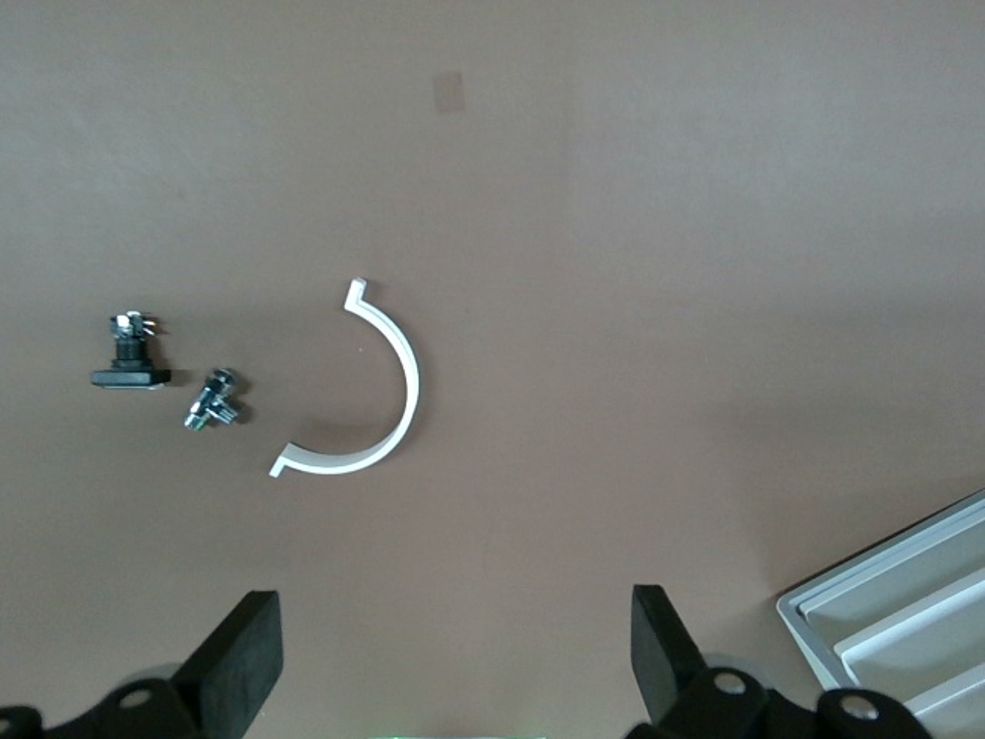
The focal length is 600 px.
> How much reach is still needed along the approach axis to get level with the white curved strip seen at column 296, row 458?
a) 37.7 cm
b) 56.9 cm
a
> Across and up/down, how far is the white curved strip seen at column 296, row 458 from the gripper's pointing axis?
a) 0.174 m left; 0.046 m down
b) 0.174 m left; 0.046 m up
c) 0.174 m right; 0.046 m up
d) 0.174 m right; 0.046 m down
a
